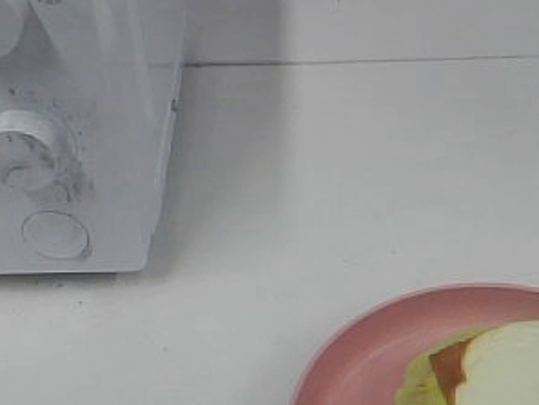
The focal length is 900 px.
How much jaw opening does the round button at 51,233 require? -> around 35 millimetres
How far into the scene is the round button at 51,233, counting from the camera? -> around 503 millimetres
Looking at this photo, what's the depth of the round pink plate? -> around 470 millimetres
